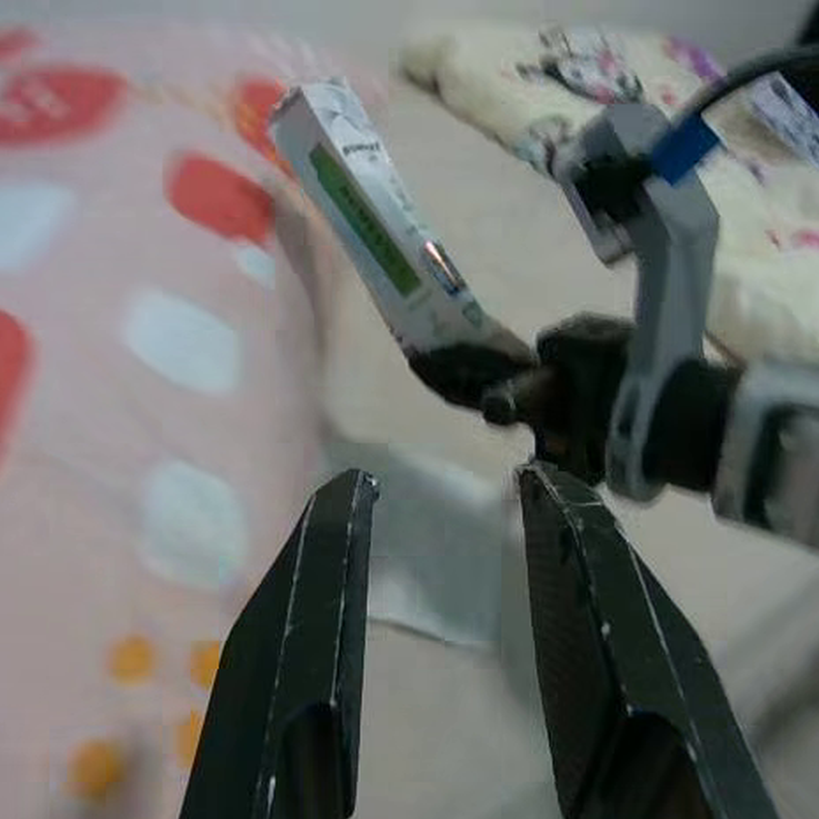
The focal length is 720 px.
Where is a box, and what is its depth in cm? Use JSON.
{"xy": [369, 217], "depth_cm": 30.1}
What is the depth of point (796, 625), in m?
0.398
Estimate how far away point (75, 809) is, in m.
0.156
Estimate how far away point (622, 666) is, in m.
0.069
